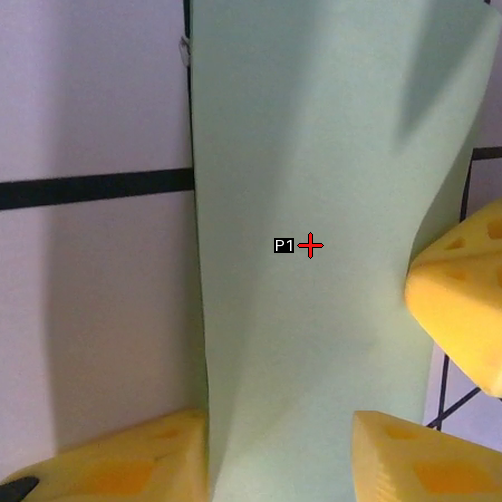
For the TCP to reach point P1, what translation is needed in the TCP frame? 0.7 centimetres to the right, 3.1 centimetres up, 2.6 centimetres forward
